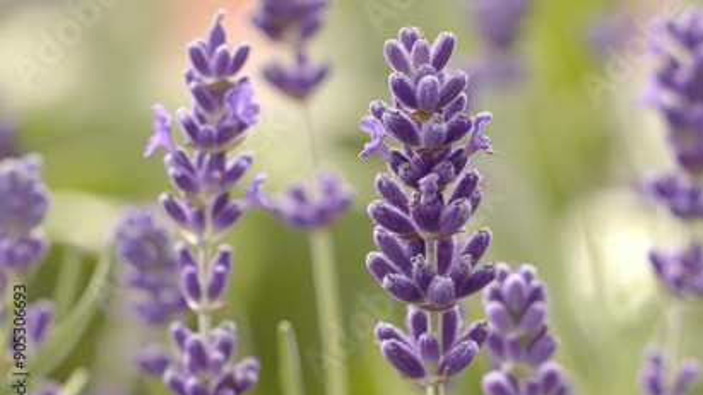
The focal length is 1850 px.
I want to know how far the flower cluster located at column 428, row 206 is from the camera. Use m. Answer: 0.24 metres
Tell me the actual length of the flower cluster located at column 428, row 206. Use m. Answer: 0.05 metres
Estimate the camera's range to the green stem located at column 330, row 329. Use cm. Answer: 32 centimetres
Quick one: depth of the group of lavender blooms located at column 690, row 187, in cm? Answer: 32 centimetres
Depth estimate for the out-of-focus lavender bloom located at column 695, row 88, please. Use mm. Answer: 322 millimetres
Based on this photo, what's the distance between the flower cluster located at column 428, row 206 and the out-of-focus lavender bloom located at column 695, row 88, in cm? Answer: 10 centimetres
